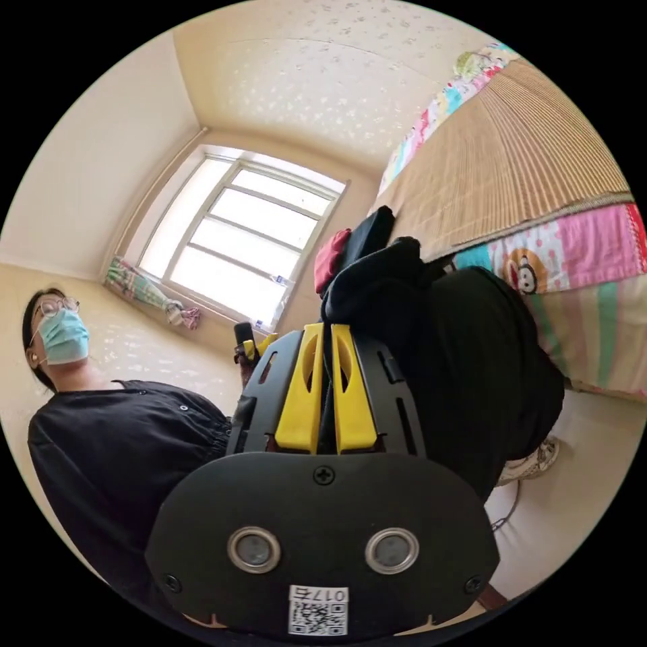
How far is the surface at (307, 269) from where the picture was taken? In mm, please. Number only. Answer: 1629
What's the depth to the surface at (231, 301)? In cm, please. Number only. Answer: 171.3
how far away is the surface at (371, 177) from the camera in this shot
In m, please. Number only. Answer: 1.584
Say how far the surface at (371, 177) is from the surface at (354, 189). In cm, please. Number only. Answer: 28.4
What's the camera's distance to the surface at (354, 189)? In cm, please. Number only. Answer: 158.0
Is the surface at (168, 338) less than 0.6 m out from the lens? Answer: Nope.
